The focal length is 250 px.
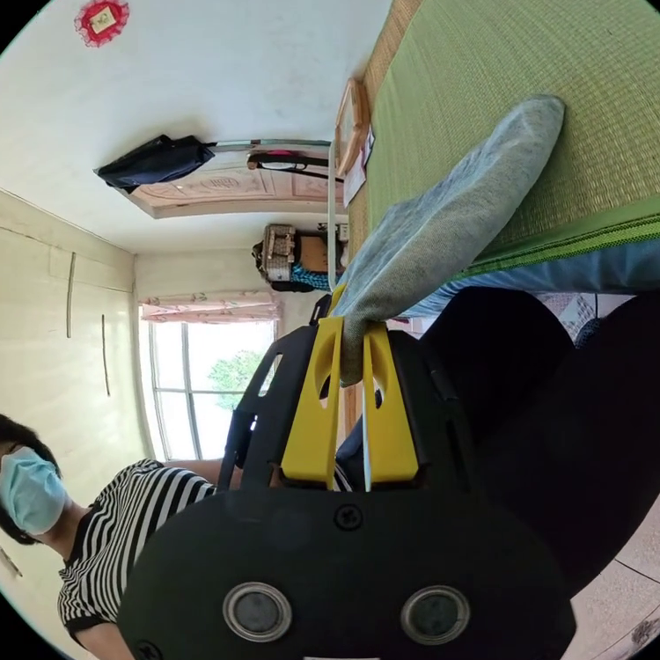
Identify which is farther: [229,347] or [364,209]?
[229,347]

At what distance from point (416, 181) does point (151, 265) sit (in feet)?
11.38

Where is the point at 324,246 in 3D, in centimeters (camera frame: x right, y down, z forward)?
(-6.7, -84.1, 243.0)

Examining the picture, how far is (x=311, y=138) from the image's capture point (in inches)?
43.87

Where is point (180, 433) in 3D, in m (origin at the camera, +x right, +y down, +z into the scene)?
(-2.242, 1.523, 3.152)

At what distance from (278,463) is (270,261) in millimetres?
2356

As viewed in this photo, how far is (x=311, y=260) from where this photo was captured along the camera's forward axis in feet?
7.85

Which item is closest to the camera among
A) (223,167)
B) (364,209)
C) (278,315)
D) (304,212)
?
(364,209)

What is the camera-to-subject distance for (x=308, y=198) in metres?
1.94

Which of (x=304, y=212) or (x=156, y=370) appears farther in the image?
(x=156, y=370)

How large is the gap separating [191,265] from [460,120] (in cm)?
325.4

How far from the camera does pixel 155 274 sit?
9.054 ft

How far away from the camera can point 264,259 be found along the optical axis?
88.96 inches

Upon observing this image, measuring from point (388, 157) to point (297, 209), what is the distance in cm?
164.6

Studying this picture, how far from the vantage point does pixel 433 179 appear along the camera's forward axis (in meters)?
0.37

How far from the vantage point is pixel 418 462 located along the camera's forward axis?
0.195ft

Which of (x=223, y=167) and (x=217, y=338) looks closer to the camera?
(x=223, y=167)

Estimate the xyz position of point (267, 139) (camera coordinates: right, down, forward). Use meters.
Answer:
(-0.366, -1.044, 1.111)

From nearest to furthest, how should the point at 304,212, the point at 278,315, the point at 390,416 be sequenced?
the point at 390,416
the point at 304,212
the point at 278,315

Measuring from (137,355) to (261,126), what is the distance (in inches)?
127.98

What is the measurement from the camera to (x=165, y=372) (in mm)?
3048

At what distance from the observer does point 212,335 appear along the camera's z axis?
3.05 meters

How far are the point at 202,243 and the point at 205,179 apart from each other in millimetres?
1306
